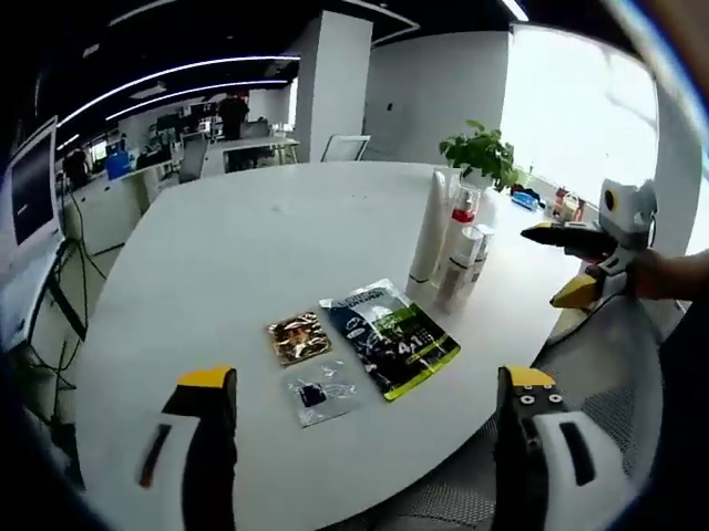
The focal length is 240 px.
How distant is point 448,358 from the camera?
0.821ft

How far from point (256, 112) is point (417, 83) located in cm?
376.0

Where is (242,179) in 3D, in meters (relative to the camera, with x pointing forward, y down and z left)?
(0.813, -0.345, 0.472)

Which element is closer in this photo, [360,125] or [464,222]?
[464,222]

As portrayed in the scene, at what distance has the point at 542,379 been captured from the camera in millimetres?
72

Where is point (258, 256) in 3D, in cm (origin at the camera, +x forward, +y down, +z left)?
(38.9, -1.6, 17.9)

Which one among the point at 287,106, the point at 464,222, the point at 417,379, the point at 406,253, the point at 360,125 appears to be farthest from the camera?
the point at 287,106

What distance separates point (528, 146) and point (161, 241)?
281.6cm

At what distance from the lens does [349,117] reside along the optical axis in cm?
262.5

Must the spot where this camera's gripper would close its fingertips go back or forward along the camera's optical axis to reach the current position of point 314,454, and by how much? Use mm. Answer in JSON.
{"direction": "forward", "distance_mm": 29}

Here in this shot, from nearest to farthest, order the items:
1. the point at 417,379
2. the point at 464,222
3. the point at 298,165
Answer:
1. the point at 417,379
2. the point at 464,222
3. the point at 298,165

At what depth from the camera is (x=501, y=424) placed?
65 mm

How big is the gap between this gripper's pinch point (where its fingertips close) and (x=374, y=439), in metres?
0.120

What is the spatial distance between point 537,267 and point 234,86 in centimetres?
590.4

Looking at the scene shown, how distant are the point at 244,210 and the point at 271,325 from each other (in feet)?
1.338

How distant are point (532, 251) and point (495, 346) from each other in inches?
17.20

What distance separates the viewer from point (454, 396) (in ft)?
0.688

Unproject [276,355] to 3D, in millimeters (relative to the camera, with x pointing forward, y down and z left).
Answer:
(237, 101, 93)

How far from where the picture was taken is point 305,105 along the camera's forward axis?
2.406 metres

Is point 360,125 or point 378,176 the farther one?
point 360,125

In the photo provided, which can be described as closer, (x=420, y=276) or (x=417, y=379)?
(x=417, y=379)

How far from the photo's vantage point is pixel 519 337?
27.9cm

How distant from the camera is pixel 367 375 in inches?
9.02

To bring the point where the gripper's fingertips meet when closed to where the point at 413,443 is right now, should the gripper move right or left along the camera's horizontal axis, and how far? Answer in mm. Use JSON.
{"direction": "right", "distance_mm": 53}

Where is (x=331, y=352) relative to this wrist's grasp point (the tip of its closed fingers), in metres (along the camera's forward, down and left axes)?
(0.126, 0.048, 0.029)

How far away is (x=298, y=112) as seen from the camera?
259.7 cm

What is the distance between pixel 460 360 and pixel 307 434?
0.193 metres
